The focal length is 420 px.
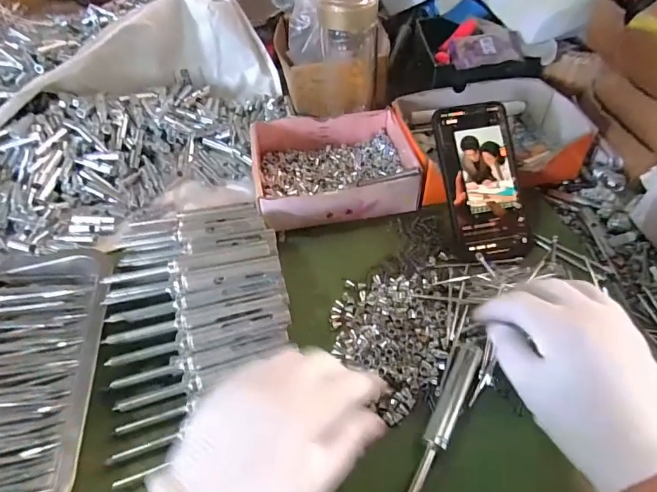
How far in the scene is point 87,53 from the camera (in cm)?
52.8

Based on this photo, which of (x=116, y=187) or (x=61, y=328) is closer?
(x=61, y=328)

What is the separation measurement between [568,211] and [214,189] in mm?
412

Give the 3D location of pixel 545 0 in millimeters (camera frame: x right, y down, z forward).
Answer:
(259, -293, 498)

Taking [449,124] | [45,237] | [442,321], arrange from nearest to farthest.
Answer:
[442,321] < [449,124] < [45,237]

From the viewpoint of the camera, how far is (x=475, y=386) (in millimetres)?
338

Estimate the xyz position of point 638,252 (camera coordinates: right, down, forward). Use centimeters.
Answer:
(30.3, 0.6, 40.7)

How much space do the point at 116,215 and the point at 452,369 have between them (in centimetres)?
40.7

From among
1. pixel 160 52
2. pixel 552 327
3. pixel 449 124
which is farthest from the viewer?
pixel 160 52

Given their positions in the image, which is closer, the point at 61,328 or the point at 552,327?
the point at 552,327

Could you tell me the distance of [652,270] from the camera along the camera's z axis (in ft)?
1.305

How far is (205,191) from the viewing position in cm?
51.8

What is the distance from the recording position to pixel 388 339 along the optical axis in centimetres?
36.9

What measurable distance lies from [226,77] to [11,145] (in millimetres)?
302

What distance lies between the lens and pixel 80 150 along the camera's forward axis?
0.532 meters

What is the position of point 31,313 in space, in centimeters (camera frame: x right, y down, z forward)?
(-29.1, 6.6, 40.9)

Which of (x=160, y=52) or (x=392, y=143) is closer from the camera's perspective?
(x=392, y=143)

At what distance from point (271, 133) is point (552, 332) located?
1.250 ft

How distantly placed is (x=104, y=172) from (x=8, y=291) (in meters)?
0.177

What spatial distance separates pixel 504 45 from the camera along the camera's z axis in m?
0.507

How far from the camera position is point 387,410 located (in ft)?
1.087

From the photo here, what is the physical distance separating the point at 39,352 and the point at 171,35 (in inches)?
17.90

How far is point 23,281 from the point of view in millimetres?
418
